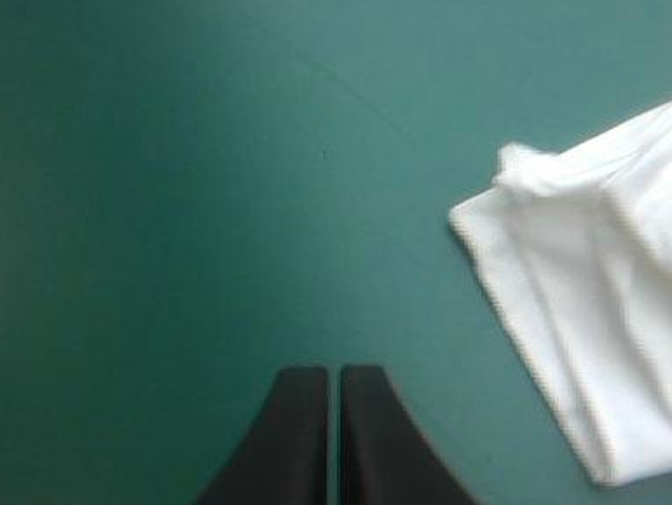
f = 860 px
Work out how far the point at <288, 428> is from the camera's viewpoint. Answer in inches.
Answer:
3.8in
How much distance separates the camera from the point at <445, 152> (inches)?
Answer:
16.7in
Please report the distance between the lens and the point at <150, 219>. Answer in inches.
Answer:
16.8in
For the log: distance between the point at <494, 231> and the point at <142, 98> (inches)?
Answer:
7.7in
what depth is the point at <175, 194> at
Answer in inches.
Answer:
16.9in
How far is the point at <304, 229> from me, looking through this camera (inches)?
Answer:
16.5in
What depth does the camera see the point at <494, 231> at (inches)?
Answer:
16.0in
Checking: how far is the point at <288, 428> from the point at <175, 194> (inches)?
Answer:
13.6in
